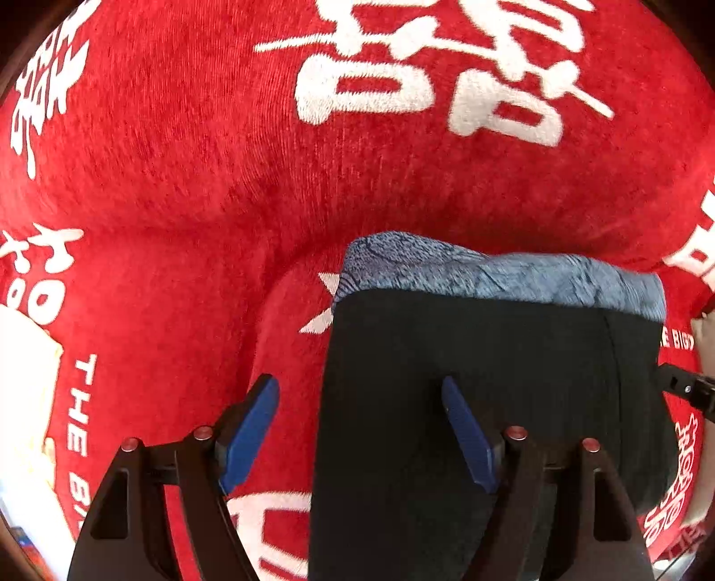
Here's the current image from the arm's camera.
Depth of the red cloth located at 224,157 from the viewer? 13.1 centimeters, roughly.
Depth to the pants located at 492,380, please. About 10.9 centimeters.
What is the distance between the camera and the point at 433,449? It's roughly 9.9 centimeters from the lens.
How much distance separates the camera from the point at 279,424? Estimated at 17.4 centimeters.
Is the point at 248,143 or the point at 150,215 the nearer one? Closer: the point at 248,143
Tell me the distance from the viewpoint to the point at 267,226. The point at 267,226 sits about 18.6 centimeters away.
